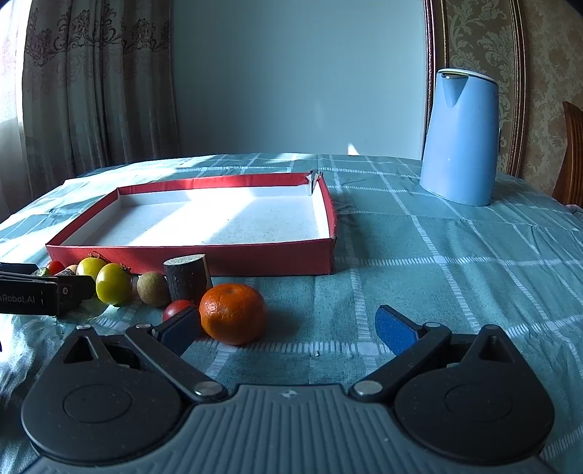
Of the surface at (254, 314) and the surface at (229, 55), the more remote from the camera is the surface at (229, 55).
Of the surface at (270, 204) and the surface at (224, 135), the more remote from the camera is the surface at (224, 135).
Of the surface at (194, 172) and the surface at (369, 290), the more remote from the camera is the surface at (194, 172).
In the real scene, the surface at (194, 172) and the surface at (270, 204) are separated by 25.9 centimetres, point to point.
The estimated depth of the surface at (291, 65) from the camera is 97.4 centimetres.
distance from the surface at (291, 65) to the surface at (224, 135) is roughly 47.2 centimetres
